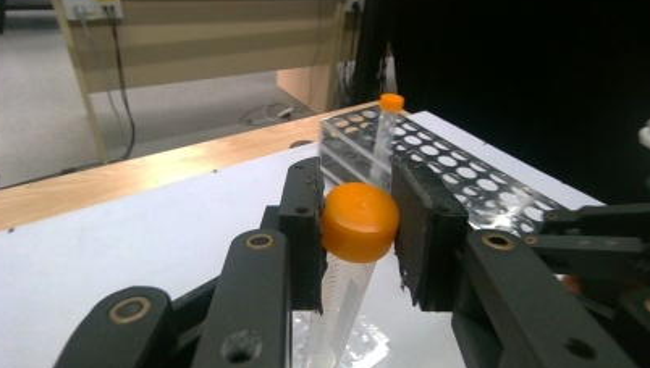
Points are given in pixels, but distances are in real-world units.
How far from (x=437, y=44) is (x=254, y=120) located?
109.1cm

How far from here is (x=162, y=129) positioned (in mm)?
1811

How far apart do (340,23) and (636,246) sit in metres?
1.732

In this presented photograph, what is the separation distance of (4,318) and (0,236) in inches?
3.81

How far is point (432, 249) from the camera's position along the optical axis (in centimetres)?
8.0

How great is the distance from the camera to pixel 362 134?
0.388 m

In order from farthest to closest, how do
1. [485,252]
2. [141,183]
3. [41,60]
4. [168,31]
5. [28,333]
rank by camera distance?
[41,60]
[168,31]
[141,183]
[28,333]
[485,252]

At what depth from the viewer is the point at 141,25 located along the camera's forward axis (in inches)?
50.23

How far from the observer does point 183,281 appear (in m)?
0.296

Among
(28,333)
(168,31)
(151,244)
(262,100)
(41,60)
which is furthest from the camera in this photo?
(41,60)

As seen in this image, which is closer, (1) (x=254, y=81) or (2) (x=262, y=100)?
(2) (x=262, y=100)

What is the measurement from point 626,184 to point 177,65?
154.7cm

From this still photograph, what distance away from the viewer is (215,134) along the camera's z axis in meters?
1.828

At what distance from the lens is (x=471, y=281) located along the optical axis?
73 millimetres

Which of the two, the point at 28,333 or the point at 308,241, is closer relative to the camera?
the point at 308,241

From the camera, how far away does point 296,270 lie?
8.1cm

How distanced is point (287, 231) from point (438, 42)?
55.26 inches

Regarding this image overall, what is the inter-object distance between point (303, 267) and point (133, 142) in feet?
5.848

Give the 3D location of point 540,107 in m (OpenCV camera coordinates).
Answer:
(0.627, -0.224, 1.022)

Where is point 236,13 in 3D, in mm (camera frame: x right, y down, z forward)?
(-365, -705, 1435)

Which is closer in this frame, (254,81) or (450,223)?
(450,223)

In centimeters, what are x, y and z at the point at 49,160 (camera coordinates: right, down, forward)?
(-120.6, -10.3, 150.3)

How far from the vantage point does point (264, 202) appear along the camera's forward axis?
388 millimetres
